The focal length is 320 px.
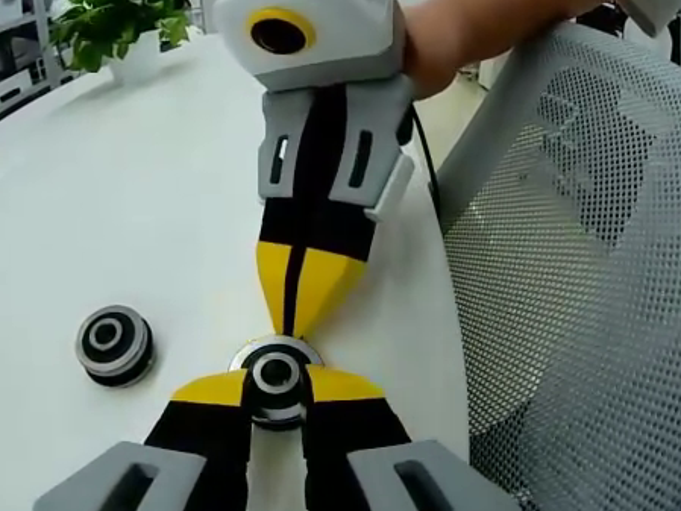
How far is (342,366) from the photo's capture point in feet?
0.495

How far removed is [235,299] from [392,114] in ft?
0.414

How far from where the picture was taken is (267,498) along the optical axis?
0.331ft

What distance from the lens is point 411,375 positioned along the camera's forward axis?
14.9cm

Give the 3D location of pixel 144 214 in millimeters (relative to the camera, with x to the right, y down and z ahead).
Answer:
(-154, -30, 219)

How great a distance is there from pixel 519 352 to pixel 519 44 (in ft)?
0.750

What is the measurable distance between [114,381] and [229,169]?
213mm

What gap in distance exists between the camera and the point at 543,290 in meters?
0.162

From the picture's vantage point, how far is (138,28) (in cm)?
47.4

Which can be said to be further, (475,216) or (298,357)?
(475,216)

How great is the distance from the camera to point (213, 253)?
0.196 metres

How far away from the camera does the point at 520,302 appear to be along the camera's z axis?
0.571ft

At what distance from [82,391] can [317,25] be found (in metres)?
0.200

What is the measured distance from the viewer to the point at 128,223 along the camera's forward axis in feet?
0.689

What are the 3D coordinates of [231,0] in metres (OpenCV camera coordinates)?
(-0.036, -0.093, 0.085)

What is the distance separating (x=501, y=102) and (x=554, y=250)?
0.436 feet

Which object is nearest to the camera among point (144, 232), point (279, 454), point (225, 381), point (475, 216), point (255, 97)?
point (225, 381)

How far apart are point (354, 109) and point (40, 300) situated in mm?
231

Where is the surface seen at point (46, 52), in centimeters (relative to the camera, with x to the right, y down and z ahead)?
(-202.0, -140.8, 117.2)

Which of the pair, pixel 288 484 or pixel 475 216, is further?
pixel 475 216

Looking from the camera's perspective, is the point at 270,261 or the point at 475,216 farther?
the point at 475,216

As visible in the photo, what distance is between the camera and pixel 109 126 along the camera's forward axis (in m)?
0.366

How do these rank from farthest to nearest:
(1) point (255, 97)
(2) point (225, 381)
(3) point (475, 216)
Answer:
1. (1) point (255, 97)
2. (3) point (475, 216)
3. (2) point (225, 381)
